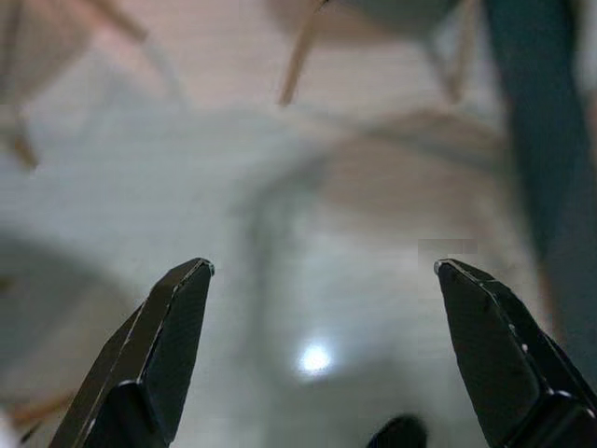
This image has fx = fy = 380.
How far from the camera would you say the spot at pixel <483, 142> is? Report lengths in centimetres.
86.6 centimetres
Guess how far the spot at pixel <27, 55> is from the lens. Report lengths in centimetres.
90.0 centimetres
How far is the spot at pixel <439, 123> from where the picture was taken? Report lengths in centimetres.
87.3 centimetres
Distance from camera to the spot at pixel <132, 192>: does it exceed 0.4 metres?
yes
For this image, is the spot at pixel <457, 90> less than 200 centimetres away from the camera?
yes
